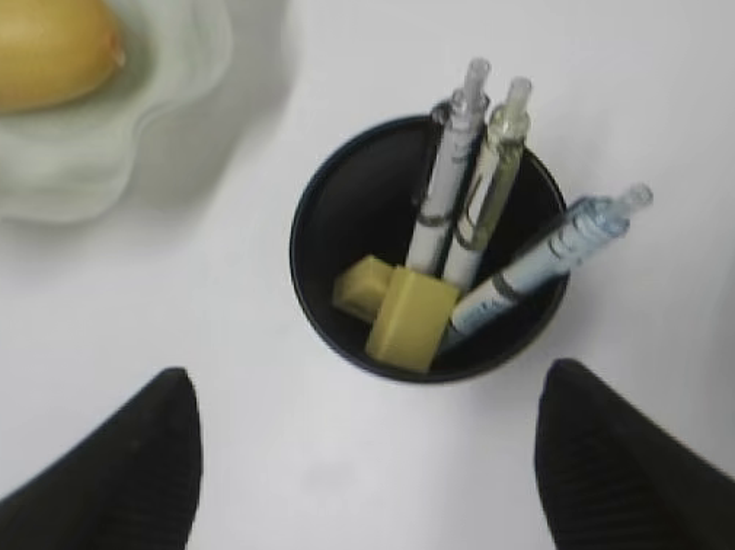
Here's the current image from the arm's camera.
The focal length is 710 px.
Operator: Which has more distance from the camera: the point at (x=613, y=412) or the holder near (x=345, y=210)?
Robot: The holder near (x=345, y=210).
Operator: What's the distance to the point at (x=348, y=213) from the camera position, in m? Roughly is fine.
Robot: Approximately 0.25 m.
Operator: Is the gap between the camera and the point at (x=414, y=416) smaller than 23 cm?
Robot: Nope.
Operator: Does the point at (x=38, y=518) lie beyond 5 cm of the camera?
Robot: Yep.
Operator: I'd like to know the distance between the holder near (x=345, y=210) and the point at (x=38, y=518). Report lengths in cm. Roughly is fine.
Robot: Approximately 18 cm.
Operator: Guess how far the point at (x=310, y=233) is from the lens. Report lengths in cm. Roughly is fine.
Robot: Approximately 23 cm.
